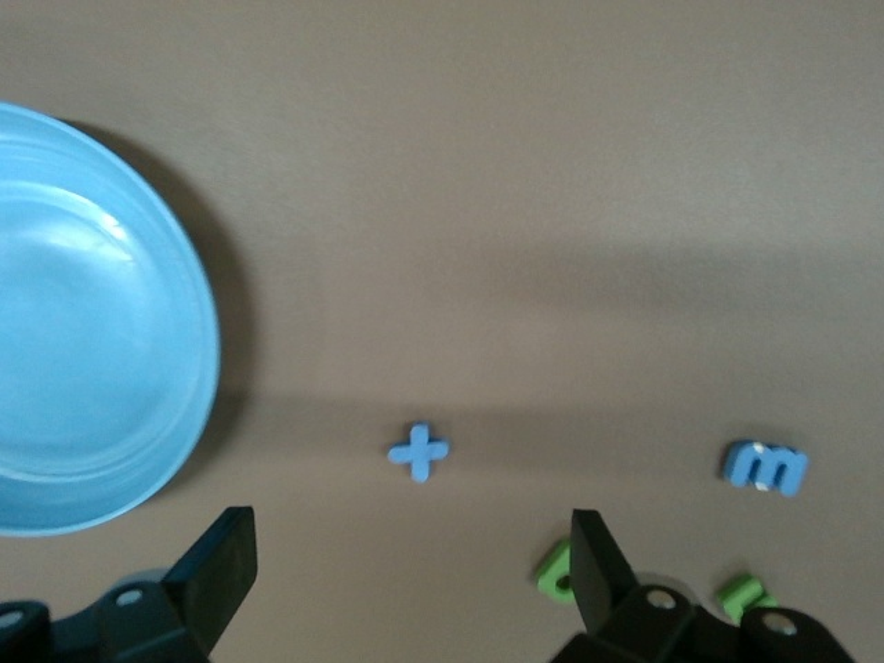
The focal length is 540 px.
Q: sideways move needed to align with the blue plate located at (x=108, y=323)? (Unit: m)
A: 0.154 m to the left
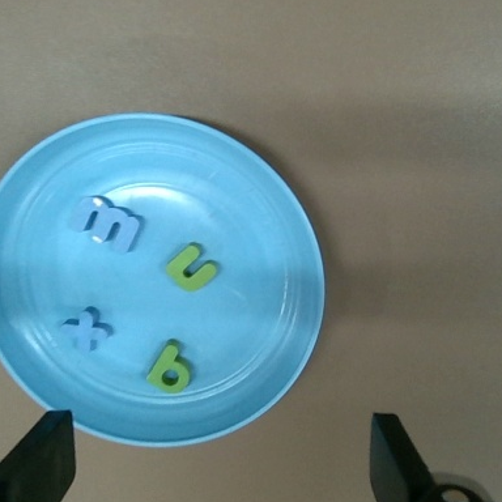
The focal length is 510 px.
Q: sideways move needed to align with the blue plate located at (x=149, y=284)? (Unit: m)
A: 0.053 m to the left
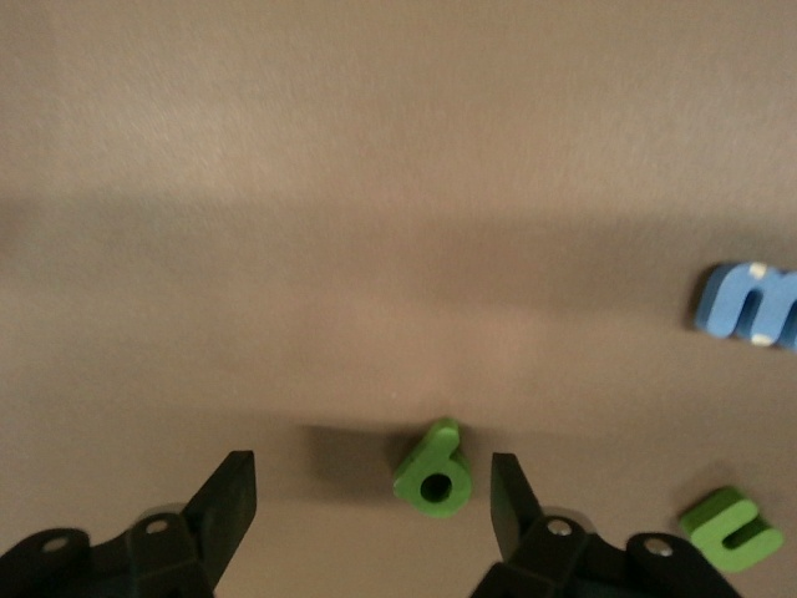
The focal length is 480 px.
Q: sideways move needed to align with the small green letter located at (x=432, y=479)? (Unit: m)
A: 0.021 m to the right
